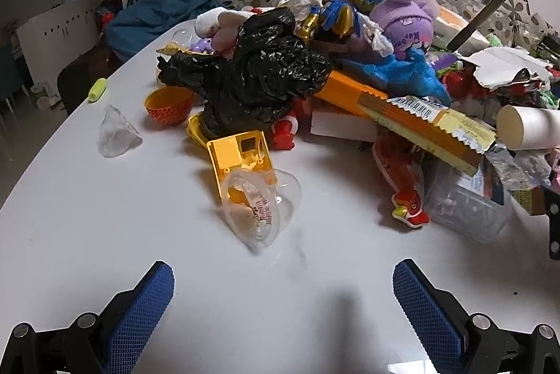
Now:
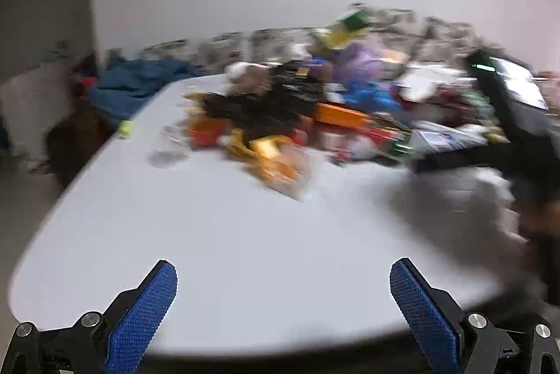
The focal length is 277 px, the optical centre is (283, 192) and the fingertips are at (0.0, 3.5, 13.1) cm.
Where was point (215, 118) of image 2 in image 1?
[179, 87]
